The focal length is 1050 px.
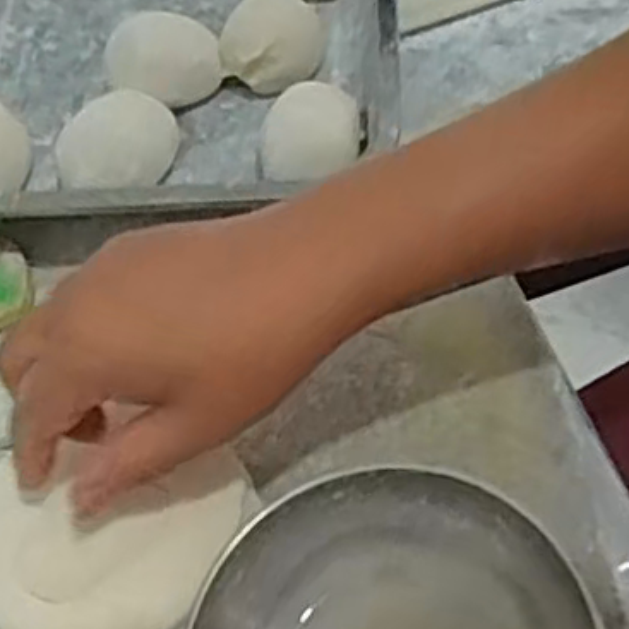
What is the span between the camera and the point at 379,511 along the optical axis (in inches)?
16.17

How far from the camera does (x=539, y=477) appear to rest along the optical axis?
458 millimetres

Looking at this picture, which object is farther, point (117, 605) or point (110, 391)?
point (117, 605)

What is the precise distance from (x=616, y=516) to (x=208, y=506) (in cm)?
17.3

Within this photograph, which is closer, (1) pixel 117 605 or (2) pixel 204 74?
(1) pixel 117 605

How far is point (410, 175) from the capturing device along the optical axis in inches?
14.02

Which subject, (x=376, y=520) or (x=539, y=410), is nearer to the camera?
(x=376, y=520)

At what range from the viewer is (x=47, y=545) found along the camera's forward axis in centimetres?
40.2

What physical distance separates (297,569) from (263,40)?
10.79 inches

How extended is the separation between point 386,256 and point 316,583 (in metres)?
0.137

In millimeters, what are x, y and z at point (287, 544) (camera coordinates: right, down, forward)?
(-10, 88, 409)

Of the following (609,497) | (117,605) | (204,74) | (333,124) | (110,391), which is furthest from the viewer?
(204,74)

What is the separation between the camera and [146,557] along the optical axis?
401 millimetres

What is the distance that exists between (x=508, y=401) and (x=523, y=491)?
0.042 metres

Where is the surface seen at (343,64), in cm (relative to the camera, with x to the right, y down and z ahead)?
(1.6, -13.9, 58.1)

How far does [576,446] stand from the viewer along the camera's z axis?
46.1 centimetres

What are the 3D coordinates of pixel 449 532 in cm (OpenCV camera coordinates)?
(5.2, 8.4, 40.5)

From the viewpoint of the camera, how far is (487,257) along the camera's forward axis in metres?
0.357

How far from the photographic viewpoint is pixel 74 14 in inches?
24.43

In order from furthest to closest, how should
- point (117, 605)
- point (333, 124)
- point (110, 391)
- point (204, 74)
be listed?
point (204, 74) > point (333, 124) > point (117, 605) > point (110, 391)

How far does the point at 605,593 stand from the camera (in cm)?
42.9

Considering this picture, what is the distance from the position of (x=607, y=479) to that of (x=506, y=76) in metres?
0.235

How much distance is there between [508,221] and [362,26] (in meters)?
0.247
